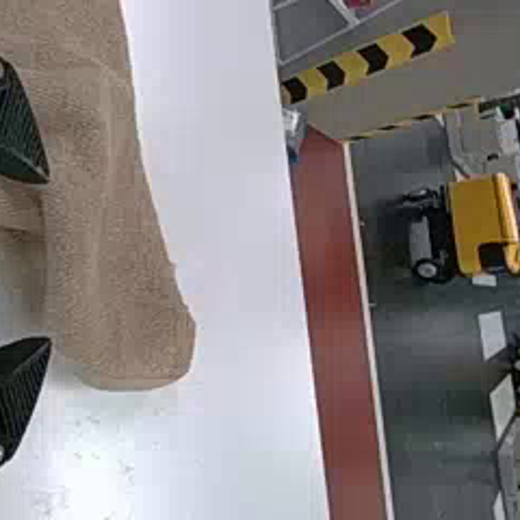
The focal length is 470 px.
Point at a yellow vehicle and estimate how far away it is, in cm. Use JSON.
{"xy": [466, 239], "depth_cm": 350.2}
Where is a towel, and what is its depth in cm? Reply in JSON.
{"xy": [85, 263], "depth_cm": 25.6}
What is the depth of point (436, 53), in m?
1.938
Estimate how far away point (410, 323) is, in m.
3.565
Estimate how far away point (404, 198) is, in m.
3.924
